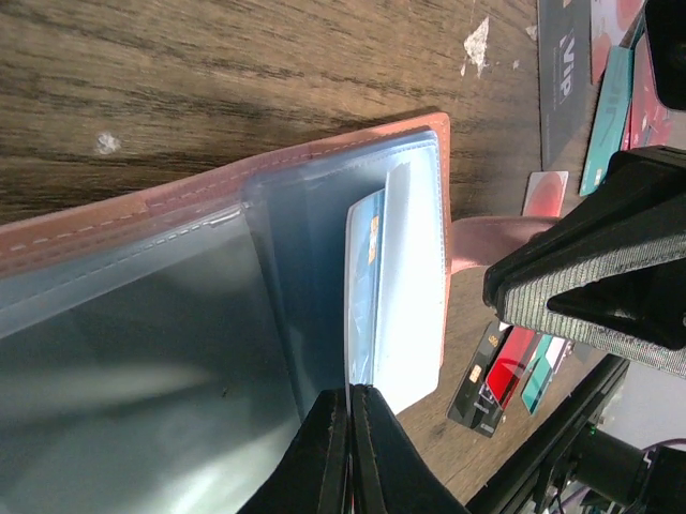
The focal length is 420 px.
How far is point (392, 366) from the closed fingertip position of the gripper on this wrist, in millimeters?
40

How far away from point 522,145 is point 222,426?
0.167 meters

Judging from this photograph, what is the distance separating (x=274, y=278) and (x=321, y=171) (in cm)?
2.7

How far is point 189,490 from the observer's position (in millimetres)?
93

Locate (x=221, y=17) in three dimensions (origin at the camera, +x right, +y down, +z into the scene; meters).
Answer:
(-0.024, -0.046, 0.079)

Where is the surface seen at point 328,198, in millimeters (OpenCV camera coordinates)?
(-4, -15, 100)

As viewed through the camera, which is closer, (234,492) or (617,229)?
(234,492)

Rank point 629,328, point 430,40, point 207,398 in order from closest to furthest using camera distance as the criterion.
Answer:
1. point 207,398
2. point 430,40
3. point 629,328

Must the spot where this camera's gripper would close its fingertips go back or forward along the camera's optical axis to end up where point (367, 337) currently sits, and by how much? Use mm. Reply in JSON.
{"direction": "forward", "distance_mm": 22}

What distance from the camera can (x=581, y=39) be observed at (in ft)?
0.656

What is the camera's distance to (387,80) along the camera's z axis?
0.115 m

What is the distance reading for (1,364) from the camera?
2.47 inches

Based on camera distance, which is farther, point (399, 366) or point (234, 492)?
point (399, 366)

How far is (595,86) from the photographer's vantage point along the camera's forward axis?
0.764ft

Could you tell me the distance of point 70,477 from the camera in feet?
0.241

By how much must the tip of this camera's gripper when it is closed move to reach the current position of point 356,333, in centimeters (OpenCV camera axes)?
(0.2, -1.5, 1.6)

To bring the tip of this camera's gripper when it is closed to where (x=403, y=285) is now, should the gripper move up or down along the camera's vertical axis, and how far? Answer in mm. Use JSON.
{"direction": "up", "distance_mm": 27}

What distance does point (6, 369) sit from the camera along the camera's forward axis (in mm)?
63

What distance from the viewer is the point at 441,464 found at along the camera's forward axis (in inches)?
8.73

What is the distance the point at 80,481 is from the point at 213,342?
0.033 m

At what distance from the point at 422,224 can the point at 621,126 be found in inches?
9.21

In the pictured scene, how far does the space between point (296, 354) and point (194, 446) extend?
0.099 ft

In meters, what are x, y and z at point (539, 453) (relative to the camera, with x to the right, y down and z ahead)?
(0.178, 0.179, 0.385)

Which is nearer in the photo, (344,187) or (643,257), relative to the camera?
(344,187)

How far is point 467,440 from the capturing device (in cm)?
24.1

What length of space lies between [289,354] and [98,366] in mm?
44

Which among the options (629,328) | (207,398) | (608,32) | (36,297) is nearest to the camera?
(36,297)
